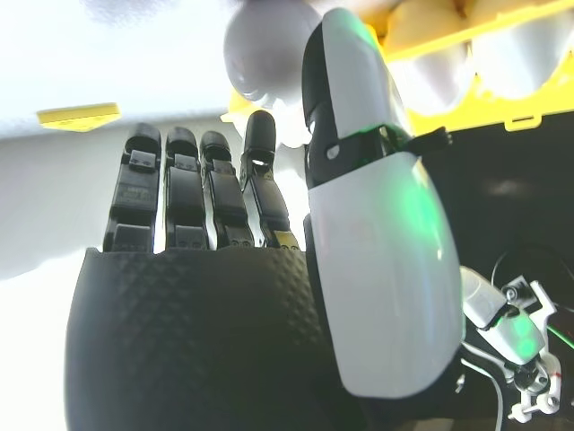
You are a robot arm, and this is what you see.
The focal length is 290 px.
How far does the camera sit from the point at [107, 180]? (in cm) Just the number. 32.0
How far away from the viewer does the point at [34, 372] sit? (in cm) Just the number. 27.0
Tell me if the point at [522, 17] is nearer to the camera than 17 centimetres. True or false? True.
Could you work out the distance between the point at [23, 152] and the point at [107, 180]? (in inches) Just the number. 3.0
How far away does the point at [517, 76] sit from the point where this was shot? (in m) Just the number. 0.123
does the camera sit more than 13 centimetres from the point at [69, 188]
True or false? True.
